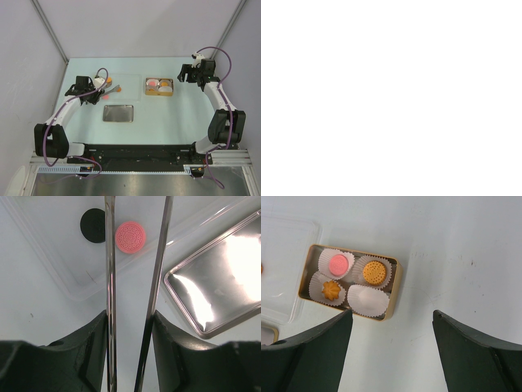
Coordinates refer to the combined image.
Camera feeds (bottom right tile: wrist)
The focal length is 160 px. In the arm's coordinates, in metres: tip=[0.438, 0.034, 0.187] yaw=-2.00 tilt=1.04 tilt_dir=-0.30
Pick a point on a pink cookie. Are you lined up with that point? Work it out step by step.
Pink cookie: pixel (336, 263)
Spot straight below the gripper: (412, 314)
Error right in the picture ~ -0.156 m
Error up in the picture ~ 0.109 m
Picture right, in the arm's axes = (cos(yaw), sin(yaw)) = (cos(-2.00), sin(-2.00)) = (-0.416, -0.909)
Picture up, in the arm's axes = (-sin(yaw), cos(yaw)) = (0.909, -0.416)
Move = error right * picture right + error up * picture up = -0.156 * (-0.416, -0.909) + 0.109 * (0.909, -0.416) = (0.164, 0.096) m
Goal = tip + move = (0.438, 0.034) + (0.164, 0.096) = (0.602, 0.130) m
Distance to move = sqrt(0.164**2 + 0.096**2) = 0.190 m
Lined up (within 0.02 m)? 0.190 >= 0.02, so no
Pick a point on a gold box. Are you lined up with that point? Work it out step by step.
Gold box: pixel (395, 290)
Spot straight below the gripper: (412, 314)
Error right in the picture ~ -0.028 m
Error up in the picture ~ 0.046 m
Picture right, in the arm's axes = (cos(yaw), sin(yaw)) = (cos(-2.00), sin(-2.00)) = (-0.416, -0.909)
Picture up, in the arm's axes = (-sin(yaw), cos(yaw)) = (0.909, -0.416)
Move = error right * picture right + error up * picture up = -0.028 * (-0.416, -0.909) + 0.046 * (0.909, -0.416) = (0.053, 0.006) m
Goal = tip + move = (0.438, 0.034) + (0.053, 0.006) = (0.491, 0.040) m
Distance to move = sqrt(0.053**2 + 0.006**2) = 0.053 m
Lined up (within 0.02 m)? 0.053 >= 0.02, so no
